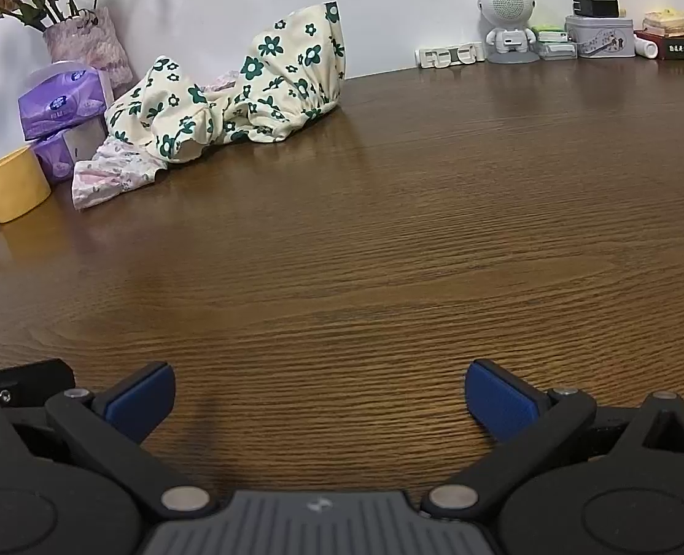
In this image, the depth of the spot at (285, 28) is roughly 46.3 cm.
Of the pair the spot at (360, 436) and the spot at (496, 428), the one farther out is the spot at (360, 436).
Measured point to point, the spot at (496, 428) and the spot at (132, 252) are 27.8 cm apart.
Of the two, the spot at (301, 438) and the spot at (132, 252), the one nearest the camera is the spot at (301, 438).
The depth at the spot at (400, 225) is 26.1 cm.
